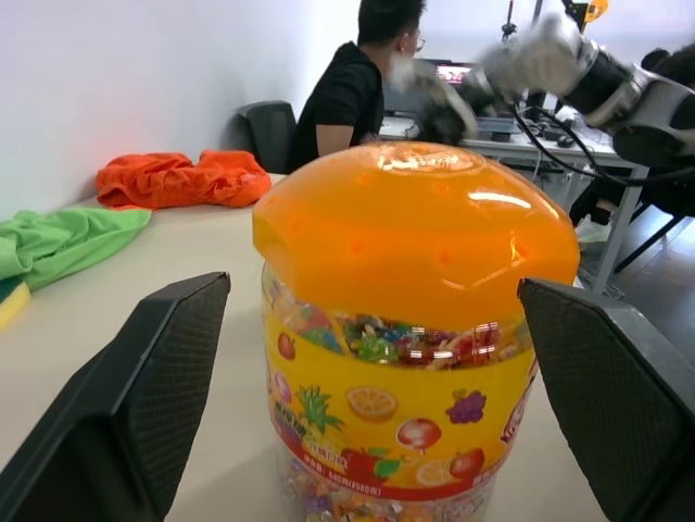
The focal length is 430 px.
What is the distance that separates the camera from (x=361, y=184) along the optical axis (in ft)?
0.503

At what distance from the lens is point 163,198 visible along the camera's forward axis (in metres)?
0.697

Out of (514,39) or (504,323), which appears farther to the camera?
(514,39)

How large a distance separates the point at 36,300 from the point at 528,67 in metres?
0.560

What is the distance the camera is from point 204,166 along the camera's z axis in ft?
2.532

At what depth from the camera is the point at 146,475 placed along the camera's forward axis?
6.2cm

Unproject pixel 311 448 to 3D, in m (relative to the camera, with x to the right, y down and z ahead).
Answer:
(-0.015, 0.080, 0.184)

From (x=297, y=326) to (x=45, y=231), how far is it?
477 mm

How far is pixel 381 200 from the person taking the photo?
0.474 feet

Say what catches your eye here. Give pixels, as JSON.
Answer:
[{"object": "person", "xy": [353, 88]}]

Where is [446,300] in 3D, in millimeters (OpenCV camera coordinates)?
(30, 12, 129)

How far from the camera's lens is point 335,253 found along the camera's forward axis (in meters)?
0.138

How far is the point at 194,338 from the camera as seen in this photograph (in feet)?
0.258

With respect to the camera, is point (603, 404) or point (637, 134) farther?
point (637, 134)

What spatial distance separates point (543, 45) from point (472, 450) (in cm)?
36.9

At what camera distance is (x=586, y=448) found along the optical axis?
7.3 cm

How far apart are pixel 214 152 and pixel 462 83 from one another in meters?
0.505
